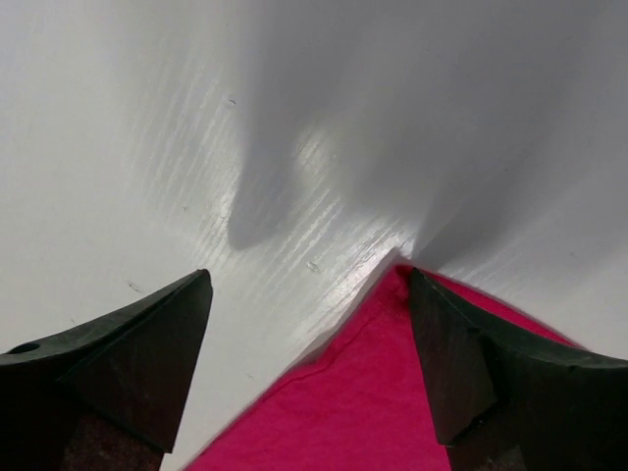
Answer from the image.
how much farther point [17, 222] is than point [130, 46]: 4.9 centimeters.
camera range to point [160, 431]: 10.3 centimeters.
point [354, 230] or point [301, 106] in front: Point [301, 106].
